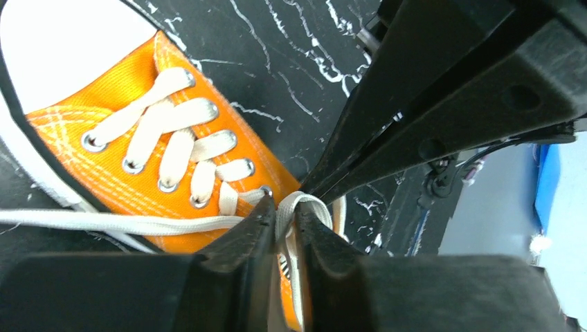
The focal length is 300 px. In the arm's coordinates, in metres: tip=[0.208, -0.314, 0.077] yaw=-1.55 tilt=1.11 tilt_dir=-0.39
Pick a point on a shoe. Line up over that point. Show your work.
Shoe: pixel (131, 141)
Spot straight below the gripper: (278, 204)
Error right in the image ≈ -0.066 m
Error up in the image ≈ 0.026 m
Image right, in the arm's axes = (cos(yaw), sin(yaw)) = (cos(-1.55), sin(-1.55)) = (0.021, -1.000)
Image up, in the arm's axes = (-sin(yaw), cos(yaw)) = (1.000, 0.021)
Move = error right × image right + error up × image up = -0.066 × (0.021, -1.000) + 0.026 × (1.000, 0.021) = (0.025, 0.067) m
Target = tip + move = (0.208, -0.314) + (0.025, 0.067) = (0.233, -0.247) m
Distance to move = √(0.025² + 0.067²) = 0.072 m
Lined up to begin with (within 0.02 m)? 0.072 ≥ 0.02, so no
